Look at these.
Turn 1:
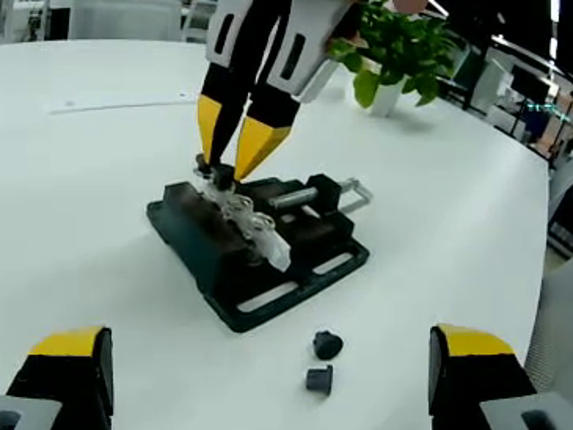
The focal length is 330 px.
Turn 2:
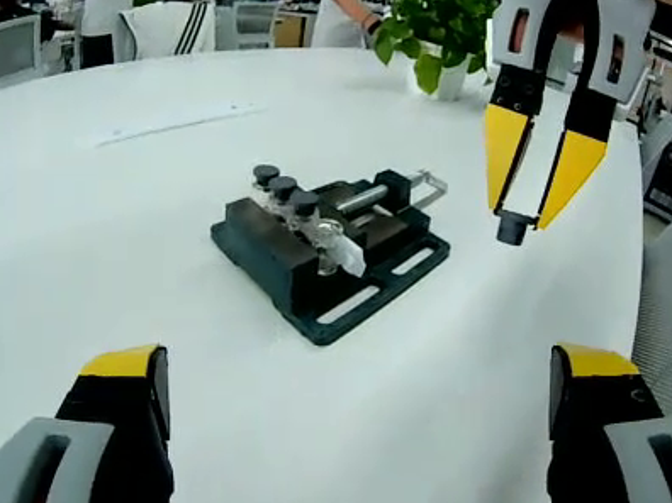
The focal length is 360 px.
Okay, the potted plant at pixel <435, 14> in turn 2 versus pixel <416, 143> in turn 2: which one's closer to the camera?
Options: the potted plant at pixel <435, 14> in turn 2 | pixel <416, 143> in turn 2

pixel <416, 143> in turn 2

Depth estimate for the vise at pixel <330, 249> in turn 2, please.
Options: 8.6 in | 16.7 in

8.6 in

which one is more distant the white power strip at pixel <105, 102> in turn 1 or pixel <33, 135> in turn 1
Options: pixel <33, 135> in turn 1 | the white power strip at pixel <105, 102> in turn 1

the white power strip at pixel <105, 102> in turn 1

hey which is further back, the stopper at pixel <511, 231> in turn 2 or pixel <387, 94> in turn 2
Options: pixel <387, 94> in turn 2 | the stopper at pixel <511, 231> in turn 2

pixel <387, 94> in turn 2

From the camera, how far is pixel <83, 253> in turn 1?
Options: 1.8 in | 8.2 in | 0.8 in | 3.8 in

8.2 in

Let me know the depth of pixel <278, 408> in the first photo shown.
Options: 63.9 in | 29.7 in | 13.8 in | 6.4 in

6.4 in

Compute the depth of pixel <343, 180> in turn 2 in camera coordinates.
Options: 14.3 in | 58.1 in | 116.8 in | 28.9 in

14.3 in

